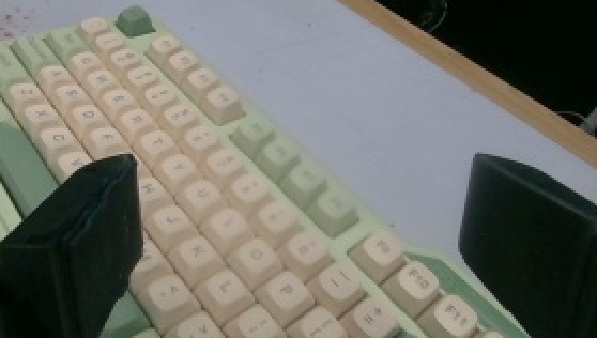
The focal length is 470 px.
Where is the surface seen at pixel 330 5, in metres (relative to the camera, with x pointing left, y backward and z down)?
(-0.032, -0.472, -0.165)

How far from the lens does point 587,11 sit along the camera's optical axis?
1.471m

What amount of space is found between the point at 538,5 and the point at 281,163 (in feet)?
5.499

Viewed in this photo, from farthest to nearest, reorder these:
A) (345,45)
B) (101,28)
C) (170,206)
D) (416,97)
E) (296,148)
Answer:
(345,45) → (416,97) → (101,28) → (296,148) → (170,206)

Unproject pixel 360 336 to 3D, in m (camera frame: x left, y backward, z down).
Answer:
(-0.023, -0.173, 0.062)

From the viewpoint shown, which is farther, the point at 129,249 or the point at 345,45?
the point at 345,45

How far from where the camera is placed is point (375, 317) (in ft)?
0.580

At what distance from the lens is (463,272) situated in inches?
8.31

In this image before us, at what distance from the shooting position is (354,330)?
0.571 ft

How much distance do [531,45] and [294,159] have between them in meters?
1.661

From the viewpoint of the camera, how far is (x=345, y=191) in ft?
0.721

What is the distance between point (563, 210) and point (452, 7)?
197.1 centimetres

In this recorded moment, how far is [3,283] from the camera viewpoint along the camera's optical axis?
0.204 feet

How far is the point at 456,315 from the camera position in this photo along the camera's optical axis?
18.3 cm

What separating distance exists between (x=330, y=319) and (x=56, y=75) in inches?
7.23

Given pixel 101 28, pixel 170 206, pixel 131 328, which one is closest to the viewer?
pixel 131 328

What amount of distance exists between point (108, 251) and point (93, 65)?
0.200 metres

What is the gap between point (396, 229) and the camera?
266 mm

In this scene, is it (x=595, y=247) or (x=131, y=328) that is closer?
(x=595, y=247)

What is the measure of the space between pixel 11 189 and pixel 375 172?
7.95 inches

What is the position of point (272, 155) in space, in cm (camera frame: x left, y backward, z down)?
(1.3, -22.4, -0.7)

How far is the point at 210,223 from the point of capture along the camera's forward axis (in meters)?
0.192

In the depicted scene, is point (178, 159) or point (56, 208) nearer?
point (56, 208)
